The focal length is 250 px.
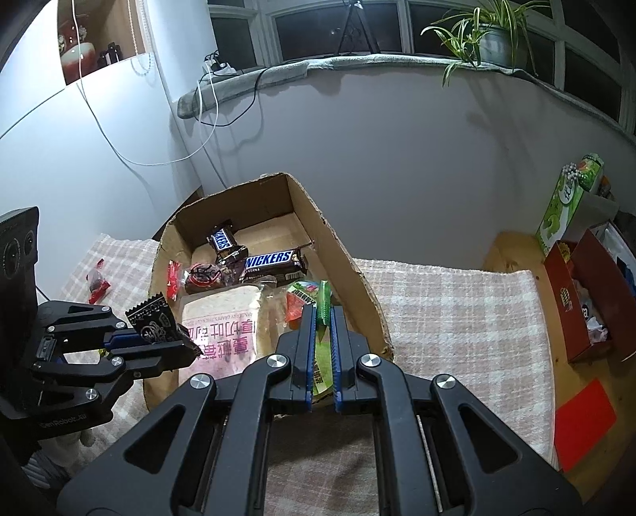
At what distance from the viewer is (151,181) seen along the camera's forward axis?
0.561 meters

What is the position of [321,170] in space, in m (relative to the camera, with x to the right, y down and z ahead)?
(0.005, -0.207, 0.609)

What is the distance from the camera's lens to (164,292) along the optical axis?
20.3cm

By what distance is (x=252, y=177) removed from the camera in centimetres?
68.5

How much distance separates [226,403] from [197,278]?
0.179m

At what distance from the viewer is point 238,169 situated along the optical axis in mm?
679

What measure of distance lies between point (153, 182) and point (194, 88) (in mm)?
356

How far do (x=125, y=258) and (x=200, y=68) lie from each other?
70.7 cm

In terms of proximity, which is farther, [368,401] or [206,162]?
[206,162]

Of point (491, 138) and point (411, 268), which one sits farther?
point (491, 138)

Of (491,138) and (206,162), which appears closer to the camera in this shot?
(491,138)

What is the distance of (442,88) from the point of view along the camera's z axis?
1.237 feet

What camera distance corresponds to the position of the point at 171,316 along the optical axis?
0.118 m

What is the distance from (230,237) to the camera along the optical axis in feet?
0.906

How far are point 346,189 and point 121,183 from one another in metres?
0.606

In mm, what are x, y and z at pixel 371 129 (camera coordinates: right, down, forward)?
(118, -272, 495)

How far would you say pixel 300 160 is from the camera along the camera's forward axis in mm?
602

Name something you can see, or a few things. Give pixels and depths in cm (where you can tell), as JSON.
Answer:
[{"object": "potted plant", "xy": [488, 47]}, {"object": "green snack packet", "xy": [323, 305]}, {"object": "red box", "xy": [584, 294]}, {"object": "cardboard box", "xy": [341, 254], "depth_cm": 18.5}, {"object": "large pink-printed bag", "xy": [222, 318], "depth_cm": 17.6}, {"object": "green carton", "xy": [565, 198]}]
